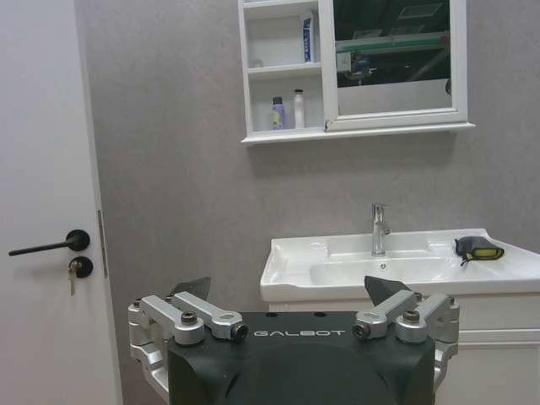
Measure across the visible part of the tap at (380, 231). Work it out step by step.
Real span ≈ 19.0 cm
Endpoints: (380, 256), (381, 204)
Span in the image = √((381 − 380)² + (256 − 204)²) = 52 px
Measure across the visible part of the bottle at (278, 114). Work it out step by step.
Real span ≈ 12.0 cm
Endpoints: (278, 96), (278, 129)
Span in the image = 129 − 96 = 33 px
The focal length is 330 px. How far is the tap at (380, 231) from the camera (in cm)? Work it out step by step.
Distance = focal length × real span / span in the image = 330 × 19.0 / 52 = 120.6 cm
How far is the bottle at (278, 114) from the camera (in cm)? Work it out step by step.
Distance = focal length × real span / span in the image = 330 × 12.0 / 33 = 120.0 cm
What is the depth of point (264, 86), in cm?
126.4
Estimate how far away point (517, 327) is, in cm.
81.9
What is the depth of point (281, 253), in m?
1.25
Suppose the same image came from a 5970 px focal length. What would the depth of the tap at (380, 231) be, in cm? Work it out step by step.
Distance = focal length × real span / span in the image = 5970 × 19.0 / 52 = 2181.3 cm
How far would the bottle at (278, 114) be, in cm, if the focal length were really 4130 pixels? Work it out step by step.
Distance = focal length × real span / span in the image = 4130 × 12.0 / 33 = 1501.8 cm
